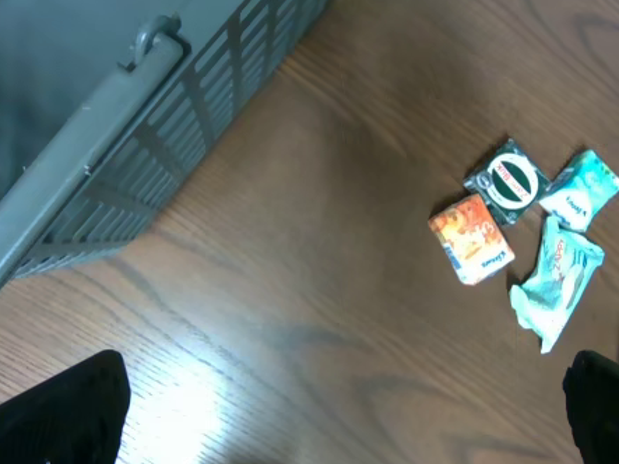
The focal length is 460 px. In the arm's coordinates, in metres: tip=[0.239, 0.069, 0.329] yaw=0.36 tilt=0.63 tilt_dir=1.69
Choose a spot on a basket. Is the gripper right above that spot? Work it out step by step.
Basket: pixel (46, 158)
Going straight down, the gripper lands at: (279, 305)
Error right in the picture ≈ -0.088 m
Error up in the picture ≈ 0.059 m
Picture right, in the arm's axes = (cos(yaw), sin(yaw)) = (cos(0.36), sin(0.36)) = (0.936, 0.352)
Picture up, in the arm's axes = (-sin(yaw), cos(yaw)) = (-0.352, 0.936)
Move = error right · picture right + error up · picture up = -0.088 · (0.936, 0.352) + 0.059 · (-0.352, 0.936) = (-0.103, 0.024) m
Goal = tip + move = (0.239, 0.069) + (-0.103, 0.024) = (0.136, 0.093) m
Length of the move = √((-0.103)² + 0.024²) = 0.106 m
Lined up (within 0.02 m)? 0.106 ≥ 0.02, so no
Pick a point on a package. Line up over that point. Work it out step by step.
Package: pixel (465, 228)
Going straight down, the gripper lands at: (279, 305)
Error right in the picture ≈ 0.172 m
Error up in the picture ≈ 0.073 m
Picture right, in the arm's axes = (cos(yaw), sin(yaw)) = (cos(0.36), sin(0.36)) = (0.936, 0.352)
Picture up, in the arm's axes = (-sin(yaw), cos(yaw)) = (-0.352, 0.936)
Move = error right · picture right + error up · picture up = 0.172 · (0.936, 0.352) + 0.073 · (-0.352, 0.936) = (0.135, 0.129) m
Goal = tip + move = (0.239, 0.069) + (0.135, 0.129) = (0.374, 0.198) m
Length of the move = √(0.135² + 0.129²) = 0.187 m
Lined up already (within 0.02 m)? 0.187 ≥ 0.02, so no
